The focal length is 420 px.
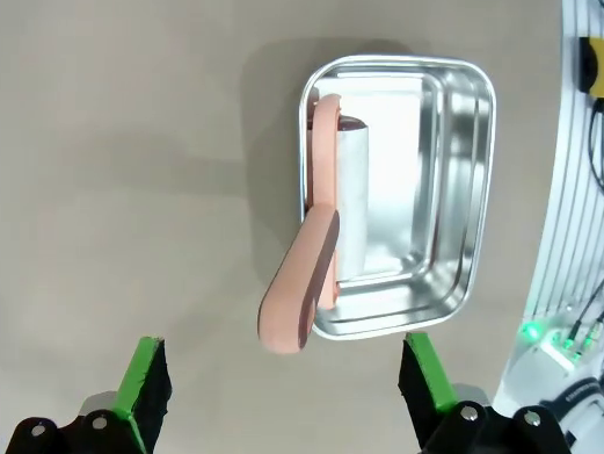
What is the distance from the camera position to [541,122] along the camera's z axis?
0.317 meters

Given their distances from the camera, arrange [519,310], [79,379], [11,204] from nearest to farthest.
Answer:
[11,204]
[79,379]
[519,310]

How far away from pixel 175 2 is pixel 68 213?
162 millimetres

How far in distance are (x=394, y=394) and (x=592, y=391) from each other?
38.9cm

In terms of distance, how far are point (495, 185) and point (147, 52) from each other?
287mm

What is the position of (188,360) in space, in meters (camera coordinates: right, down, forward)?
(-0.095, 0.113, 0.335)

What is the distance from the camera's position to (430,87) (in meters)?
0.285

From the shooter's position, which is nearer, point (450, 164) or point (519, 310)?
point (450, 164)

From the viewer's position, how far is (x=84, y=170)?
0.851 feet

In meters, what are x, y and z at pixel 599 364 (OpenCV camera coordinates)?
(0.532, 0.239, 0.588)

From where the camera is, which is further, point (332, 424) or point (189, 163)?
point (332, 424)

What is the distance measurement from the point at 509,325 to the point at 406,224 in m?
0.188

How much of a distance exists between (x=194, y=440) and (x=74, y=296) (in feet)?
0.631

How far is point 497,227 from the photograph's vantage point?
348 mm

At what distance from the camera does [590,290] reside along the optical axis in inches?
25.07

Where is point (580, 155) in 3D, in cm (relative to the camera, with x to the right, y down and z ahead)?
(40.9, -10.4, 51.8)

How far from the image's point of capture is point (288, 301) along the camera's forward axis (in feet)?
0.490

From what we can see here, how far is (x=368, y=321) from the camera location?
0.293 m

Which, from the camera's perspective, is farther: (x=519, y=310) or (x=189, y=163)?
(x=519, y=310)

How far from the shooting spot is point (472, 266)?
0.286 m

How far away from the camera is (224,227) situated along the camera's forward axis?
29.7 cm

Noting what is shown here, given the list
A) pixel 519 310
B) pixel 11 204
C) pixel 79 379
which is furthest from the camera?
pixel 519 310

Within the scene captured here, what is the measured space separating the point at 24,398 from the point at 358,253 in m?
0.339
